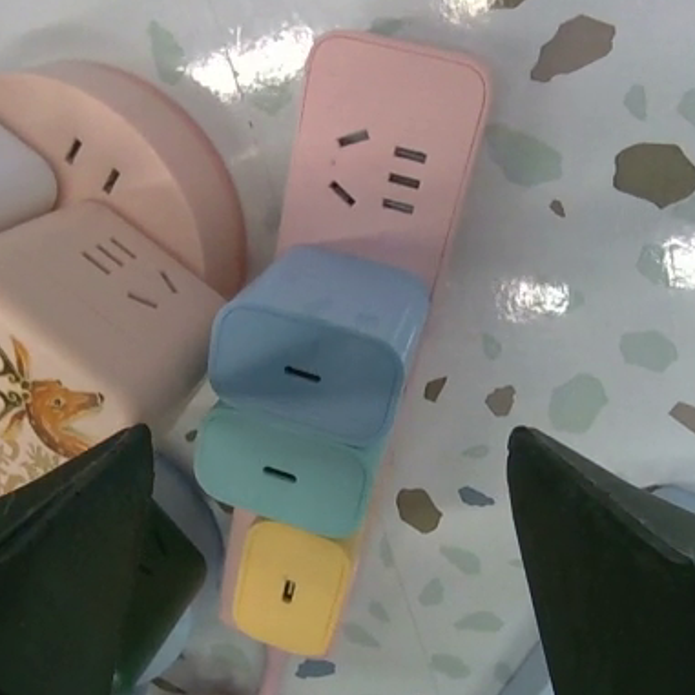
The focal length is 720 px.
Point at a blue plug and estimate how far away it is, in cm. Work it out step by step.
Location: (314, 347)
Opposite edges: (225, 308), (407, 368)
Span in the image = sqrt((407 - 225)**2 + (368 - 308)**2) = 192 px
Physical span ~ 4.0 cm
Distance = focal length * physical span / span in the image = 720 * 4.0 / 192 = 15.0 cm
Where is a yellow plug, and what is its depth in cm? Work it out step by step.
Location: (294, 577)
Opposite edges: (238, 579), (346, 596)
Span in the image = sqrt((346 - 238)**2 + (596 - 579)**2) = 109 px
Physical span ~ 2.8 cm
Distance = focal length * physical span / span in the image = 720 * 2.8 / 109 = 18.5 cm
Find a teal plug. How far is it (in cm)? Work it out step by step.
Location: (278, 471)
Opposite edges: (196, 452), (369, 492)
Span in the image = sqrt((369 - 196)**2 + (492 - 452)**2) = 178 px
Physical span ~ 4.2 cm
Distance = focal length * physical span / span in the image = 720 * 4.2 / 178 = 17.0 cm
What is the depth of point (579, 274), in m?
0.198
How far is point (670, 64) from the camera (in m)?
0.171
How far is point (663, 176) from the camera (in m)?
0.182
